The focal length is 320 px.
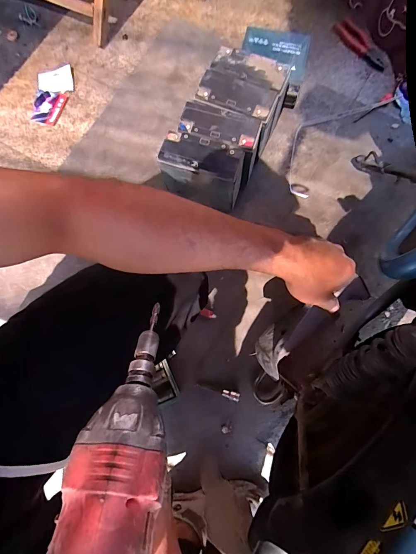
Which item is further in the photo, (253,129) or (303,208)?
(303,208)

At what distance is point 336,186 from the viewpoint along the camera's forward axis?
0.826 meters

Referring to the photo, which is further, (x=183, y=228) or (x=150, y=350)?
(x=183, y=228)

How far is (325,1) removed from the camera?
3.276 ft

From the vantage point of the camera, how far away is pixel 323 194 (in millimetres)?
819

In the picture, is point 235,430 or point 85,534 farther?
point 235,430

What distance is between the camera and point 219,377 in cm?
72.7

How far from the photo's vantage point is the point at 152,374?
0.255 metres

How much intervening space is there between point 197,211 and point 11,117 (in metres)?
0.865

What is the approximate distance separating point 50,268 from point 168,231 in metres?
0.591

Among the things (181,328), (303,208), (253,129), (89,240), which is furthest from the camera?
(303,208)

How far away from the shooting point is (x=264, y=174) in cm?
85.5

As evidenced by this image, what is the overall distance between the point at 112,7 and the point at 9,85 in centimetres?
39.8

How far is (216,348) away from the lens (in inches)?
29.45

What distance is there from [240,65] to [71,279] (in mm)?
604

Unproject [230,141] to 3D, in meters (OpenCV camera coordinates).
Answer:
(0.047, -0.289, 0.674)

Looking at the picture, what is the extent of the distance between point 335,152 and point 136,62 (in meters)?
0.628

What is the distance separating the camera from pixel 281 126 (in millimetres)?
868

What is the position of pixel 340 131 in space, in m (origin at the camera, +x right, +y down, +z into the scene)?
(0.363, -0.397, 0.865)

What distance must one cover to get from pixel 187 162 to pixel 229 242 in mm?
395

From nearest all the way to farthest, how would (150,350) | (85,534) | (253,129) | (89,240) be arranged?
(85,534)
(150,350)
(89,240)
(253,129)

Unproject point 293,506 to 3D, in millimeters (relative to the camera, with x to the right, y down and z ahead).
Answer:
(99, 265, 364)

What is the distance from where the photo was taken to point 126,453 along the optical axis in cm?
19.1
